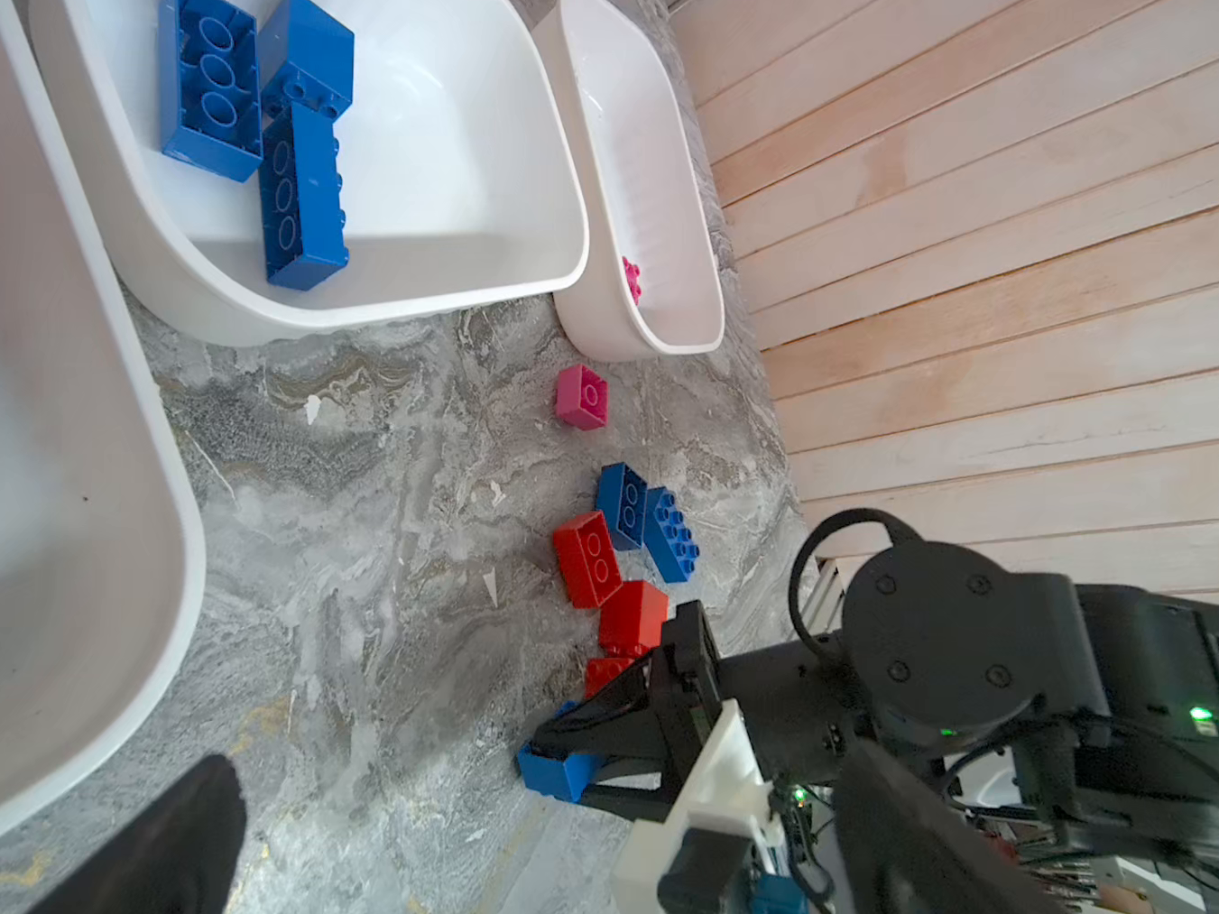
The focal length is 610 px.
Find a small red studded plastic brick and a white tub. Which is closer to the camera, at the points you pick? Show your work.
Small red studded plastic brick: pixel (581, 540), depth ≈ 36.6 cm
White tub: pixel (598, 54), depth ≈ 47.9 cm
Comparison: 36.6 < 47.9
Answer: small red studded plastic brick
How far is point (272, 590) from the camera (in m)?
0.244
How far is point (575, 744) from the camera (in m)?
0.302
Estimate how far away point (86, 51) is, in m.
0.165
